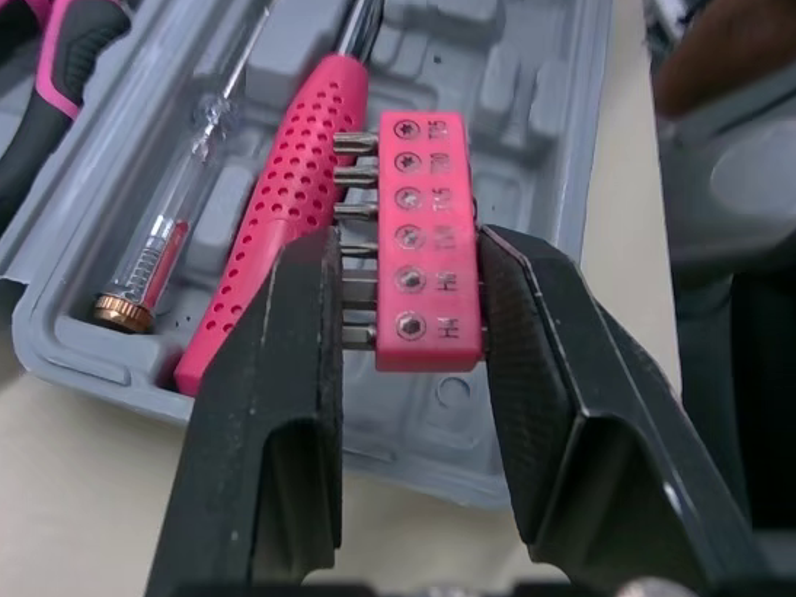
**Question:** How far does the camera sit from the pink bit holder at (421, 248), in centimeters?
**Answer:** 9.5 cm

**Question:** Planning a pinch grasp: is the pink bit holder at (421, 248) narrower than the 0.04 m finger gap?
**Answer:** yep

